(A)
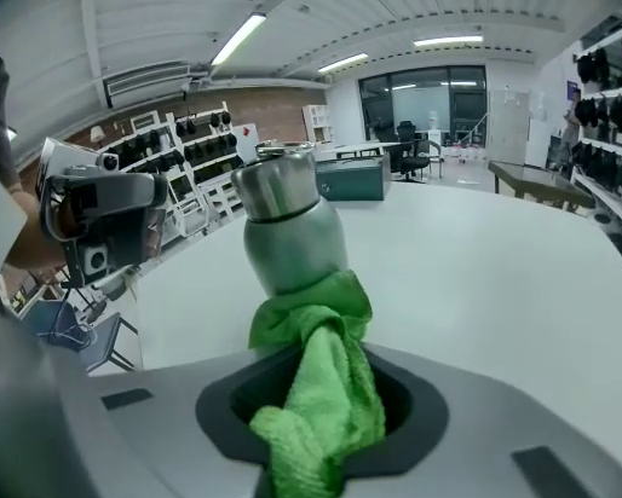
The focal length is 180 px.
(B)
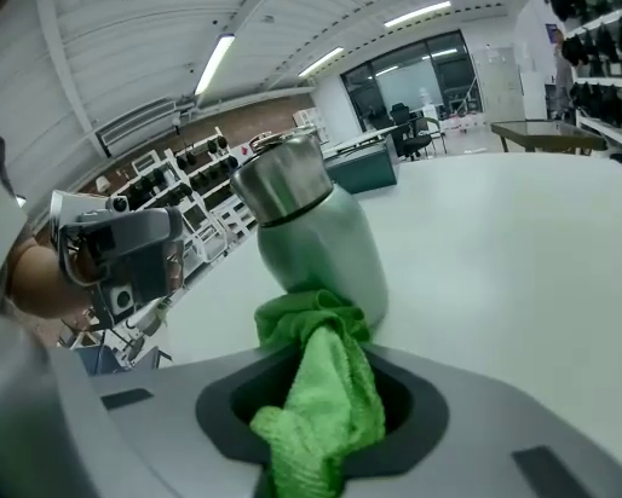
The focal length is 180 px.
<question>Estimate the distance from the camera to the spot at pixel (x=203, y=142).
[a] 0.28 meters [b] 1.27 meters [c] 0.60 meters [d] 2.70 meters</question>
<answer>d</answer>
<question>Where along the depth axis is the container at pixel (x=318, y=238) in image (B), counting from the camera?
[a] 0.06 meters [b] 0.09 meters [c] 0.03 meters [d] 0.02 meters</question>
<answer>b</answer>
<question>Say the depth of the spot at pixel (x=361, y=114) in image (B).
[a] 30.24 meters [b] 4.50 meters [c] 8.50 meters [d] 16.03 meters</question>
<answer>b</answer>
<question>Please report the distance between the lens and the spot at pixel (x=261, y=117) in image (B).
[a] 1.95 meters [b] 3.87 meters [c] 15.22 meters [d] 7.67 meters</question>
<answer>b</answer>
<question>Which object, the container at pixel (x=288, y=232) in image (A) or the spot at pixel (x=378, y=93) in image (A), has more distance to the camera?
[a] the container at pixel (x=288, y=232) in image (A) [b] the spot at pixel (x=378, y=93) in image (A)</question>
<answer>b</answer>
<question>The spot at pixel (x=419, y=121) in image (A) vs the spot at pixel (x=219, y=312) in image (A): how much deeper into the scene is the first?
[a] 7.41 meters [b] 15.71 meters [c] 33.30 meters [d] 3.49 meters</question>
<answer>d</answer>
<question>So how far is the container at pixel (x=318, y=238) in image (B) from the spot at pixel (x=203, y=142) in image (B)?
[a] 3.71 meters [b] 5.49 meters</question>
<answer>a</answer>
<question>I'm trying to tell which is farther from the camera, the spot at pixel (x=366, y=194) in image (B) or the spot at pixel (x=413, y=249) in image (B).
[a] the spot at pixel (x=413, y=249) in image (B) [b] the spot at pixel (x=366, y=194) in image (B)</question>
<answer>b</answer>
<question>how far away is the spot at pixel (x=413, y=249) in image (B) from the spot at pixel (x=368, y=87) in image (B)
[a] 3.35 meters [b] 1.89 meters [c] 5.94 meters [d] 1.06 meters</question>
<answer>c</answer>
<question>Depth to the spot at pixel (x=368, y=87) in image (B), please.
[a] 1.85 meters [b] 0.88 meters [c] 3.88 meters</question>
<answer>c</answer>
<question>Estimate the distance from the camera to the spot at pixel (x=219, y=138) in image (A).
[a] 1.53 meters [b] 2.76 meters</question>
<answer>b</answer>
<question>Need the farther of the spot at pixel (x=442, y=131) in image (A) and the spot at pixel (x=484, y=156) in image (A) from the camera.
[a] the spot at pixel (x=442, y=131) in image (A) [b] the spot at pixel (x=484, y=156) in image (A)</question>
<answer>a</answer>
